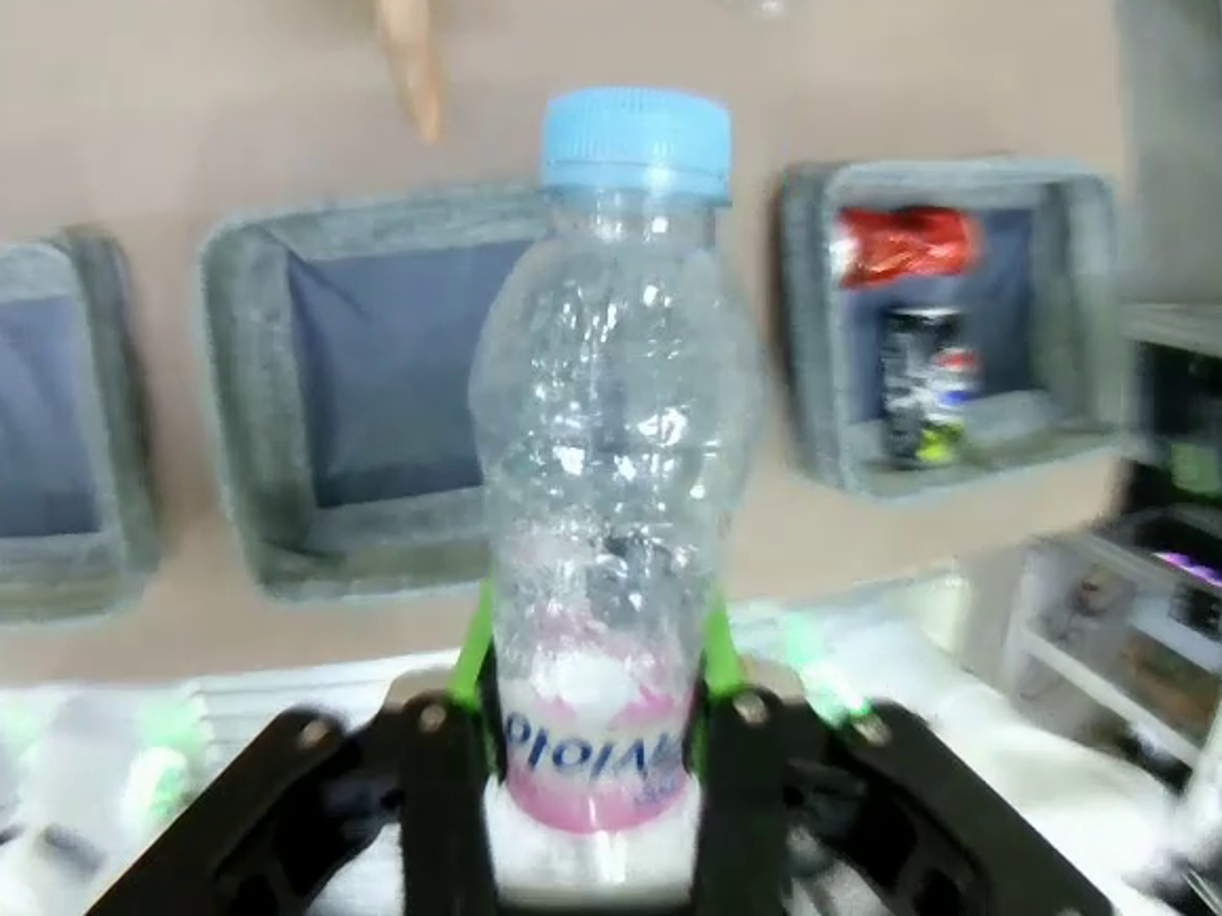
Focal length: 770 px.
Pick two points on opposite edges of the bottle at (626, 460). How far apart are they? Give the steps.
Physical size ≈ 4.2 cm
Endpoints: (482, 460), (750, 460)
Size in pixels = 750 - 482 = 268 px
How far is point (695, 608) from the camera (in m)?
0.118
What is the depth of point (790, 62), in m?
0.477
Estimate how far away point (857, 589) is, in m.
0.751
